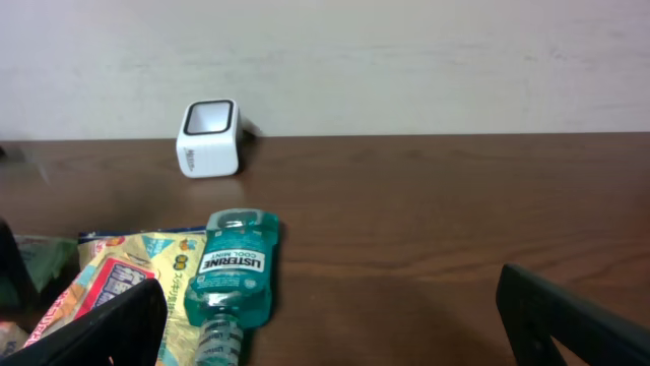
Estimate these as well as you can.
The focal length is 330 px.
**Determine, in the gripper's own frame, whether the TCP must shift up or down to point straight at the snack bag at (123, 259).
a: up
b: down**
b

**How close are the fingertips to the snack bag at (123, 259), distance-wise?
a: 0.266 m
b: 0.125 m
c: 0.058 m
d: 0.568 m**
a

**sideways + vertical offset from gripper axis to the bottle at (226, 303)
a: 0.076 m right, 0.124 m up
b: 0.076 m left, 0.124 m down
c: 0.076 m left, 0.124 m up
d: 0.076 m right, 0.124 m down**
b

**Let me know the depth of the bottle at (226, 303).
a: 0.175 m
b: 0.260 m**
b

